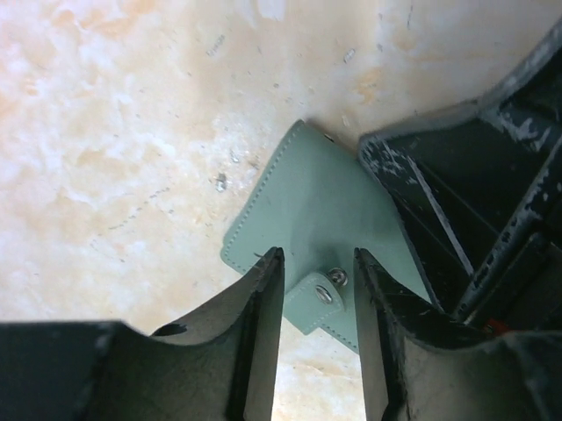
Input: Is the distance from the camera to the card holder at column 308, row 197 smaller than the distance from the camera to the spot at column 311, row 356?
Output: yep
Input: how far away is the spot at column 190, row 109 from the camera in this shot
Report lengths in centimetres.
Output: 19.0cm
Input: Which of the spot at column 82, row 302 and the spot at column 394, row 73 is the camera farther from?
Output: the spot at column 82, row 302
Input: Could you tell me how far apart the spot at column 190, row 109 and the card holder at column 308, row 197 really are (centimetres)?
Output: 7.6cm
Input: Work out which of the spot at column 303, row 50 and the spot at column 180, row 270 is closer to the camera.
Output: the spot at column 303, row 50
